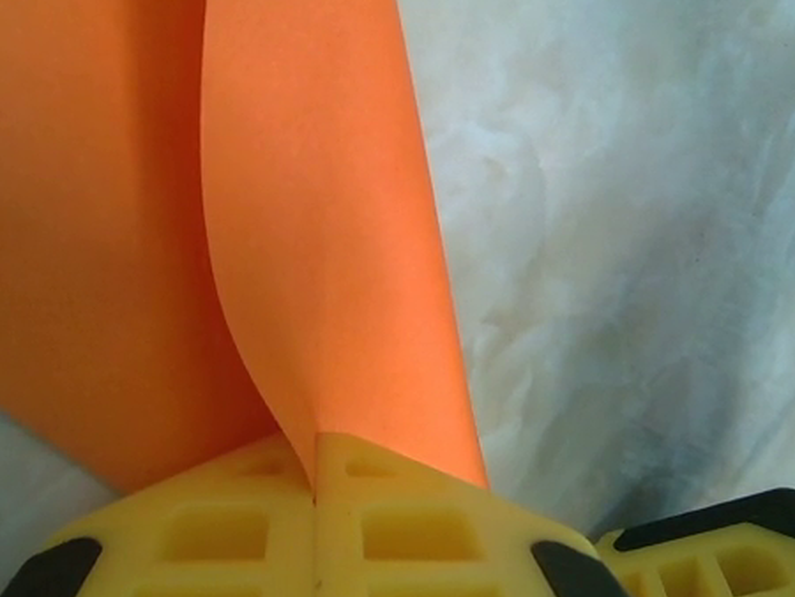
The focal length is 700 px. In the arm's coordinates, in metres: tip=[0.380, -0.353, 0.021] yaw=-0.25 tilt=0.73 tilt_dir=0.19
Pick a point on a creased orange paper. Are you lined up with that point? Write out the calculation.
Creased orange paper: at (99, 188)
Where the gripper would land if it went straight down: (301, 456)
Offset right in the picture ≈ -0.027 m
Offset up in the picture ≈ 0.041 m
Picture right, in the arm's axes = (cos(yaw), sin(yaw)) = (cos(-0.25), sin(-0.25)) = (0.969, -0.247)
Picture up, in the arm's axes = (-sin(yaw), cos(yaw)) = (0.247, 0.969)
Move = offset right × picture right + offset up × picture up = -0.027 × (0.969, -0.247) + 0.041 × (0.247, 0.969) = (-0.016, 0.046) m
Goal = tip + move = (0.380, -0.353) + (-0.016, 0.046) = (0.364, -0.307) m
Length of the move = √((-0.016)² + 0.046²) = 0.049 m
Lined up (within 0.02 m)? 0.049 ≥ 0.02, so no
